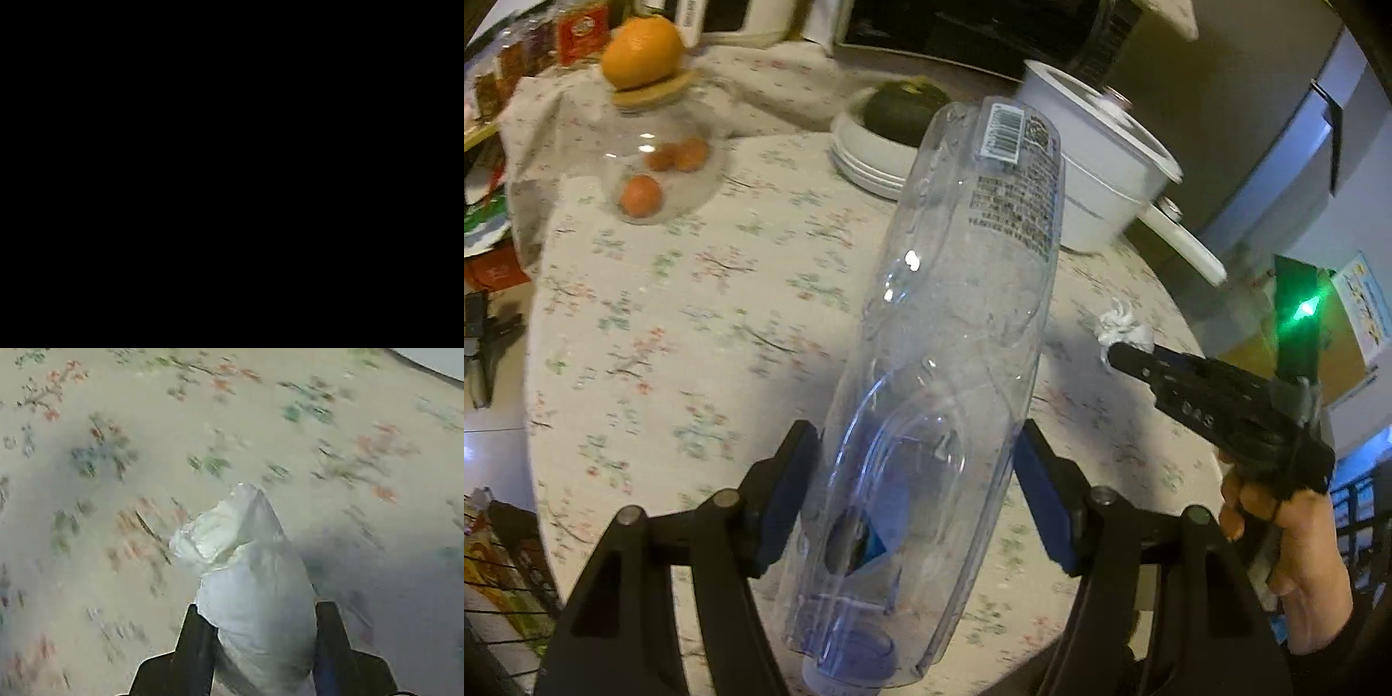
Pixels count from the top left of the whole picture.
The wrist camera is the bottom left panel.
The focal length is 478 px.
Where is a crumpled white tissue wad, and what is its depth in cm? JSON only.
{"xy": [253, 595], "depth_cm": 9.8}
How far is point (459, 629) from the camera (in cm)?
19.7
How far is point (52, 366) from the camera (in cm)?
31.8
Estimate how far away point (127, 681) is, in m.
0.199
